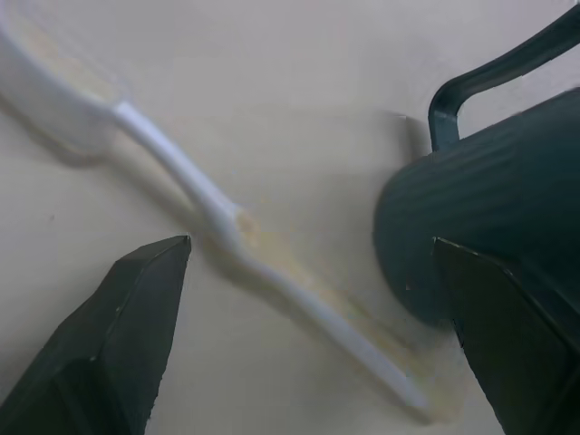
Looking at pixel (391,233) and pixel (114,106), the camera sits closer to pixel (114,106).
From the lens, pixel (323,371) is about 0.110 m away.
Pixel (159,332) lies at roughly 0.076 m from the camera.
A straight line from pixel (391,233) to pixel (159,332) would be 0.086 m long.
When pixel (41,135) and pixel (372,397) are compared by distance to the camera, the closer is pixel (41,135).
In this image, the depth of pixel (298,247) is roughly 0.117 m.
